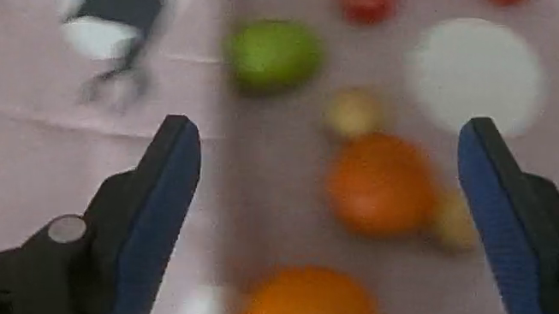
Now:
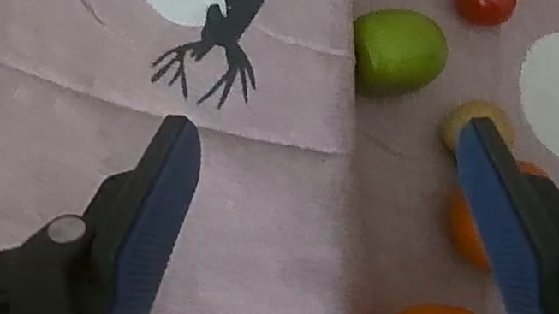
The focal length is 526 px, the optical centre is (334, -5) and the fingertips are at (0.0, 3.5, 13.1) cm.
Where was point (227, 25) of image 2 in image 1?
[136, 54]
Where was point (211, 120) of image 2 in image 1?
[127, 128]
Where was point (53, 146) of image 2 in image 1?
[15, 164]
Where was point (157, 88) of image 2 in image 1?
[89, 109]
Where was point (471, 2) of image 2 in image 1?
[347, 5]
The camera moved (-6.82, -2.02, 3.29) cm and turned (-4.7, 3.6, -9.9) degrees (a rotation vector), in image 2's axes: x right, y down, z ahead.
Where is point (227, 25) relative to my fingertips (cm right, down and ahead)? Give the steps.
Match in image 1: (136, 54)
Lens distortion: too large to triangulate
Depth by eye ≈ 18.9 cm
Right of the camera = (x − centre x) × depth ÷ focal length = (227 − 334) × 18.9 ÷ 526 = -3.8 cm
Down from the camera = (y − centre y) × depth ÷ focal length = (25 − (-5)) × 18.9 ÷ 526 = 1.1 cm
Offset = (right, down, depth) − fingertips = (-3.8, 1.1, 18.9) − (0.0, 3.5, 13.1) = (-3.8, -2.4, 5.8) cm
Between the fingers? no
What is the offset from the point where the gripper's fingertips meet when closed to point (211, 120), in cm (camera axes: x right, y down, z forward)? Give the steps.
Match in image 1: (127, 128)
Lens distortion: too large to triangulate
Depth by eye ≈ 17.4 cm
Right of the camera ≈ -4.3 cm
Down from the camera ≈ 4.3 cm
Offset = (right, down, depth) − fingertips = (-4.3, 4.3, 17.4) − (0.0, 3.5, 13.1) = (-4.3, 0.8, 4.3) cm
Between the fingers? no
